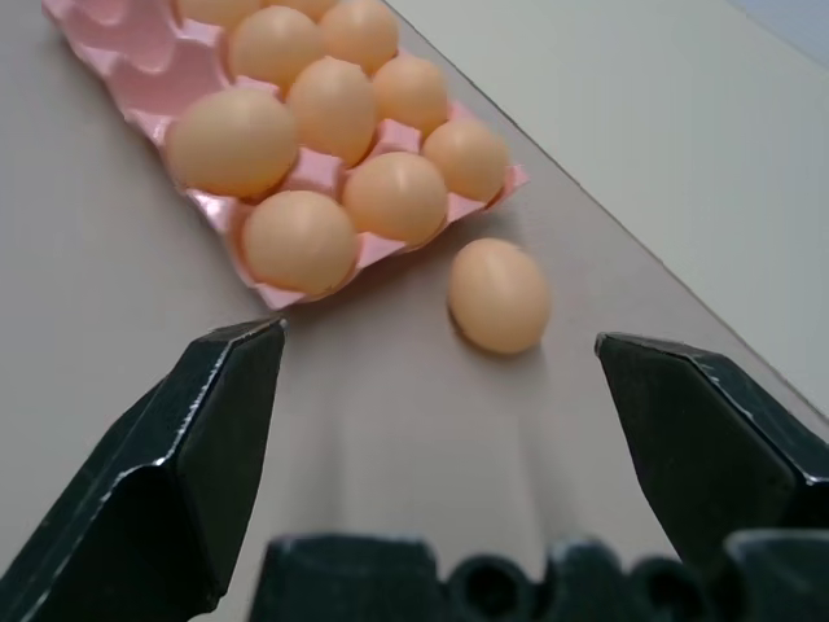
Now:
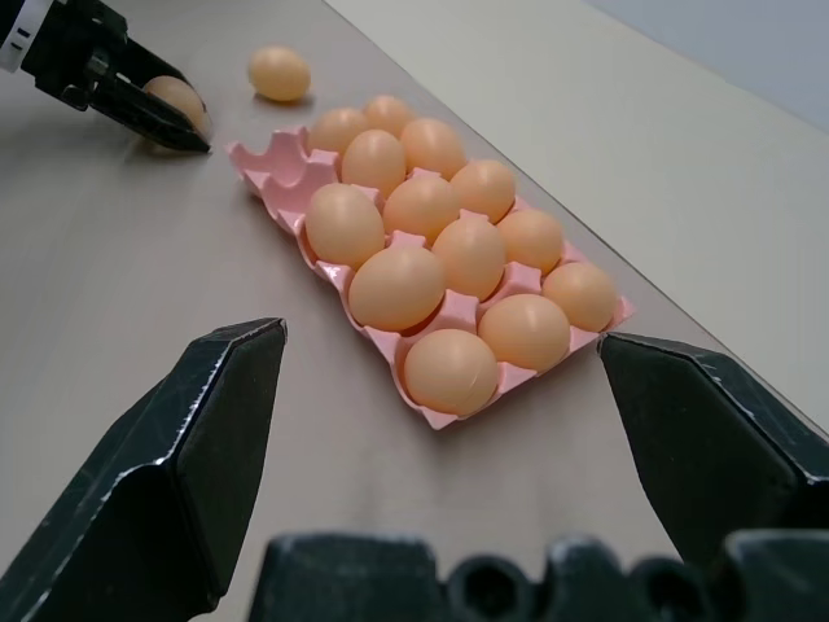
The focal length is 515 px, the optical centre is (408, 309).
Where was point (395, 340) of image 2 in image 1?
[230, 205]
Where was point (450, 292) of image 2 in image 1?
[304, 150]
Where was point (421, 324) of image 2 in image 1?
[269, 188]
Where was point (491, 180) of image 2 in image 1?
[367, 22]
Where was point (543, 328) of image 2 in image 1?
[415, 193]
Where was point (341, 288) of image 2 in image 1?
[161, 142]
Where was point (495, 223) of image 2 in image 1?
[368, 73]
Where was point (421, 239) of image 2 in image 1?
[272, 87]
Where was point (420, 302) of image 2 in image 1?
[265, 161]
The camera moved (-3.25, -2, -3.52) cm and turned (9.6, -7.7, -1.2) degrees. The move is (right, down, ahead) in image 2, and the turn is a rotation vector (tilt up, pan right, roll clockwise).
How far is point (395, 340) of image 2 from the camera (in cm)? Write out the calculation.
Match in image 1: (230, 205)
Lens distortion: small
Without the rotation = (230, 205) rotated by (-9.6, 7.7, 1.2) degrees = (308, 292)
Parallax in x = 308 − 395 = -87 px
Pixels from centre = 308 − 408 = -100 px
Depth = (focal length × move right − pixels from centre × move ahead) / parallax = (515 × (-3.25) − (-100) × (-3.52)) / (-87) = (-1673.75 − 352) / (-87) = -2025.75 / (-87) = 23.3 cm
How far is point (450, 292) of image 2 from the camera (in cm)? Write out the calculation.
Match in image 1: (304, 150)
Lens distortion: small
Without the rotation = (304, 150) rotated by (-9.6, 7.7, 1.2) degrees = (379, 241)
Parallax in x = 379 − 450 = -71 px
Pixels from centre = 379 − 408 = -29 px
Depth = (focal length × move right − pixels from centre × move ahead) / parallax = (515 × (-3.25) − (-29) × (-3.52)) / (-71) = (-1673.75 − 102.08) / (-71) = -1775.83 / (-71) = 25.0 cm
